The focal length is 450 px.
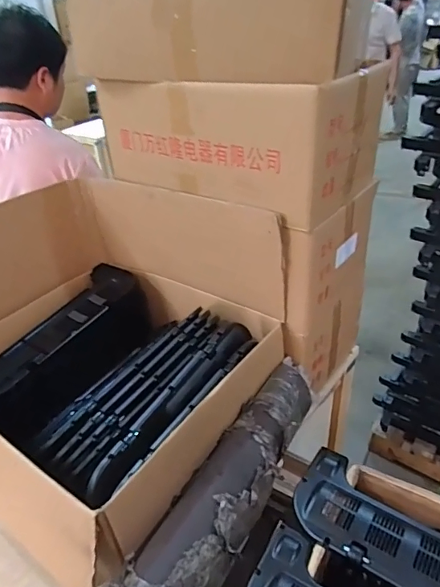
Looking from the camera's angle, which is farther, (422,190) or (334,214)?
(422,190)

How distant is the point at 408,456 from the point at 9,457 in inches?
56.39

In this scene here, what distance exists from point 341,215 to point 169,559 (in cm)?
70.5

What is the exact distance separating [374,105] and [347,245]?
295 mm

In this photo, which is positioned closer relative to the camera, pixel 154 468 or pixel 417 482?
pixel 154 468

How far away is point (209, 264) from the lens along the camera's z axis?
1.09 metres

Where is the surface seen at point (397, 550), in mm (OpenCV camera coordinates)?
(261, 377, 663)

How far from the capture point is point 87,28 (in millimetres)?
911

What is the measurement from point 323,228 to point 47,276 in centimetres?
73.2

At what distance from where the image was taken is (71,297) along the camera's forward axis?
117.2 cm

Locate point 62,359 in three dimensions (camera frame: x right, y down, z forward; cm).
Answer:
(-35.8, 15.0, 102.3)

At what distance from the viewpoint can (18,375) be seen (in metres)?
0.97

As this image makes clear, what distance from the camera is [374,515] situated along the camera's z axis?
27.85 inches

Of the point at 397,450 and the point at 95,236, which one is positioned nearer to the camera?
the point at 95,236

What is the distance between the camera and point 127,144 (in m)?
1.02

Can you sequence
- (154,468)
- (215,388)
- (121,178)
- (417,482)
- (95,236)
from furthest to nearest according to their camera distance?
(417,482)
(95,236)
(121,178)
(215,388)
(154,468)

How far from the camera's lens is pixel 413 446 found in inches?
68.43

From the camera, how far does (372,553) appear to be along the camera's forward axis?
2.182 feet

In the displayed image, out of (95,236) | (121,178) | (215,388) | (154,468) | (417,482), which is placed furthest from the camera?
(417,482)

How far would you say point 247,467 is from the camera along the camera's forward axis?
0.81 meters

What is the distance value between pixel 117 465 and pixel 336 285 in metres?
0.61

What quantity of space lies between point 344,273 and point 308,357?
8.48 inches

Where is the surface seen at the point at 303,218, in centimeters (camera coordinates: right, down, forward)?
(15.7, -14.0, 84.4)
